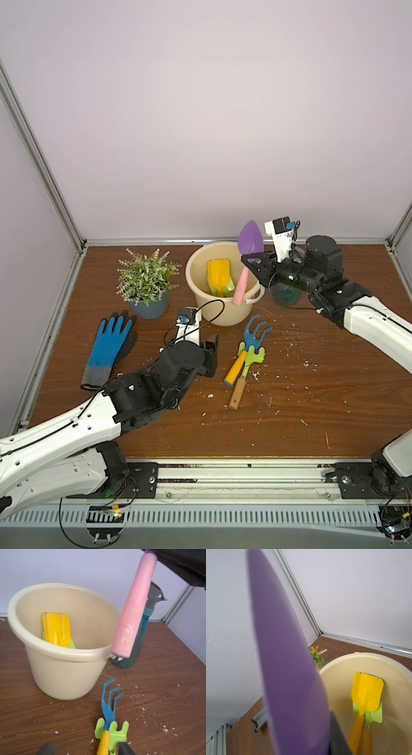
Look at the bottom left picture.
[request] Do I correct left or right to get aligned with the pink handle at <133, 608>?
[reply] right
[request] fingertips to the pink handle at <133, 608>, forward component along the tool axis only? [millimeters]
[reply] 99 millimeters
